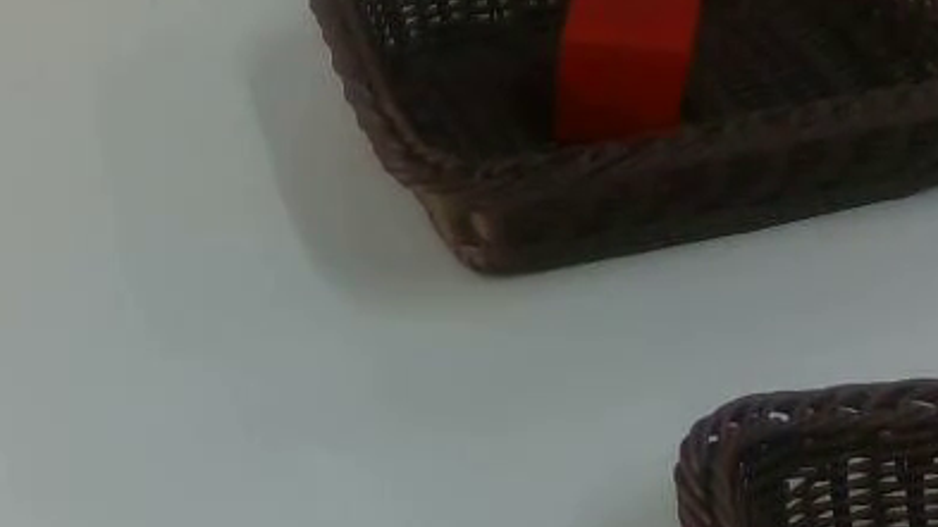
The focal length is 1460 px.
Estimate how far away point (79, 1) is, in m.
0.718
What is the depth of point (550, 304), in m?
0.568
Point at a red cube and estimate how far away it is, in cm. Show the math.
Pixel: (624, 51)
Edges: (558, 51), (689, 62)
Size in the image = sqrt((689 - 558)**2 + (62 - 51)**2) = 131 px
Actual size ~ 5.0 cm
Depth = focal length * actual size / size in the image = 1460 * 5.0 / 131 = 55.7 cm
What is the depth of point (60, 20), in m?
0.708
